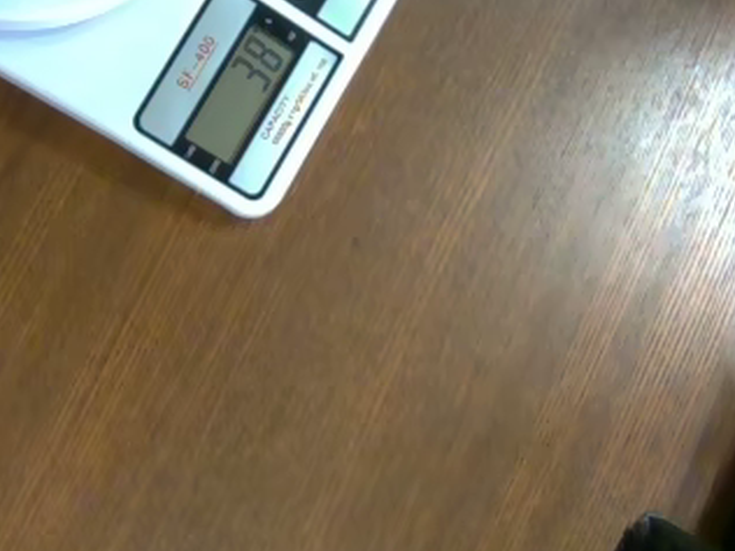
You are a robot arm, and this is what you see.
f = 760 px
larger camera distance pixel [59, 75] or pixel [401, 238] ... pixel [401, 238]
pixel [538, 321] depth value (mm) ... 320
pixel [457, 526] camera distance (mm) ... 307
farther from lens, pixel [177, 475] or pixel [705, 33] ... pixel [705, 33]
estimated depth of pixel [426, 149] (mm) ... 316
